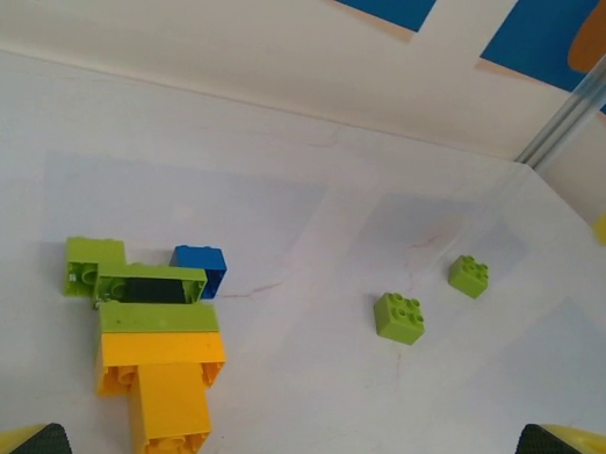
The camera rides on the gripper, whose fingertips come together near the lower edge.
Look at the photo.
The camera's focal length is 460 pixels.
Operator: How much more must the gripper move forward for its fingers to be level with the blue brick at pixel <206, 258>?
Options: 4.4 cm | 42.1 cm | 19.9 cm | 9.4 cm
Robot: 19.9 cm
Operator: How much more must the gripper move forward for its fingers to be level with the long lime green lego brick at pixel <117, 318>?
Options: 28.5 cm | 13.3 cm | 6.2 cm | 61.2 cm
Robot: 13.3 cm
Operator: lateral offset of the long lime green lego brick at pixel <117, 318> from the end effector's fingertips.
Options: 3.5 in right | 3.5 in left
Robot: 3.5 in left
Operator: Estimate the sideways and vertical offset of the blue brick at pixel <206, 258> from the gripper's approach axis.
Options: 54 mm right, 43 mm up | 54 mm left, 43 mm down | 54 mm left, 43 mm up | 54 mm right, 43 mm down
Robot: 54 mm left, 43 mm down
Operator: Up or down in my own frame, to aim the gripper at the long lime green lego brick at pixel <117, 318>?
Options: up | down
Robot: down
